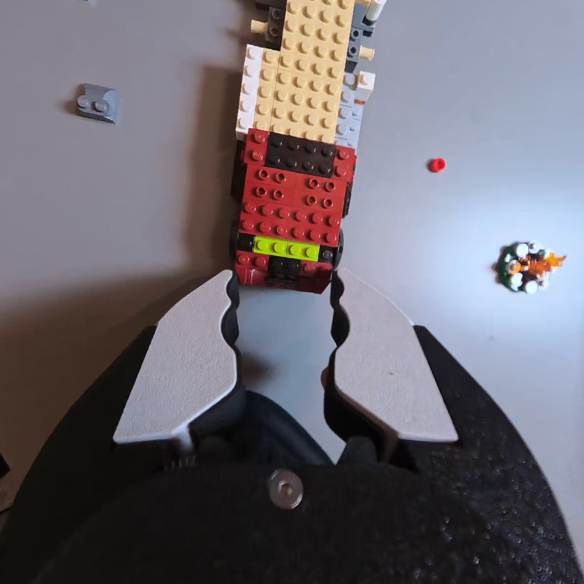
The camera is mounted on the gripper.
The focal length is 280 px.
Who's farther from the camera here, the spot at pixel column 504, row 173 or the spot at pixel column 66, row 365? -> The spot at pixel column 504, row 173 lies farther out.
Who's farther from the camera here, the spot at pixel column 58, row 516 or the spot at pixel column 460, row 243? -> The spot at pixel column 460, row 243 lies farther out.
Who's farther from the camera here, the spot at pixel column 22, row 525 or the spot at pixel column 124, row 392? -> The spot at pixel column 124, row 392 lies farther out.
Let me know the depth of the spot at pixel column 570, row 217. -> Its depth is about 18.4 cm.
What is the direct line distance between the spot at pixel column 124, row 392 and the spot at pixel column 504, row 173? -> Around 22.4 cm, point to point.
